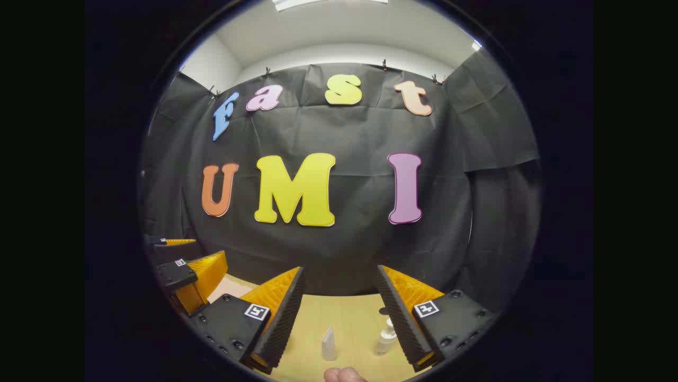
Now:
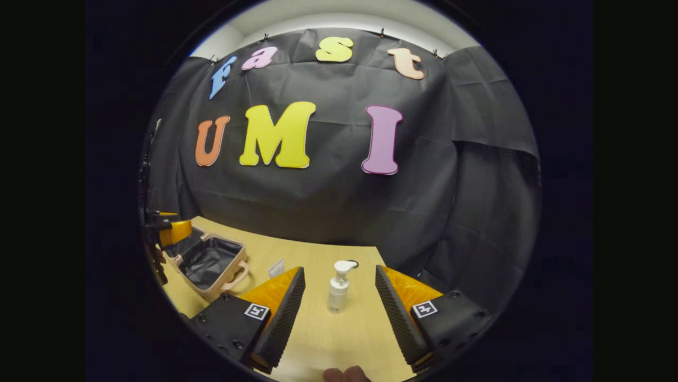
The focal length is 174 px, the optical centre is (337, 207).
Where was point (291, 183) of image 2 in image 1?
[315, 242]
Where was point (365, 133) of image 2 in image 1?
[389, 184]
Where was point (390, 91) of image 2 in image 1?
[404, 134]
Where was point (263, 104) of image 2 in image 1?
[276, 154]
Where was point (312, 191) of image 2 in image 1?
[340, 247]
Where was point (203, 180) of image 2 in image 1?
[213, 230]
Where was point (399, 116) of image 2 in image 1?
[418, 161]
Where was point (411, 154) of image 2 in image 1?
[430, 195]
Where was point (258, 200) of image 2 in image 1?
[279, 258]
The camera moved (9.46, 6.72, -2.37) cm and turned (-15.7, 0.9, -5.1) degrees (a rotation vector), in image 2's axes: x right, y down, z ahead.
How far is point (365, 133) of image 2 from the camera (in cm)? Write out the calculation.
Match in image 1: (389, 184)
Lens distortion: too large to triangulate
Depth ≈ 64.3 cm
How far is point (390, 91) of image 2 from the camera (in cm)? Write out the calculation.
Match in image 1: (404, 134)
Lens distortion: too large to triangulate
Depth ≈ 58.8 cm
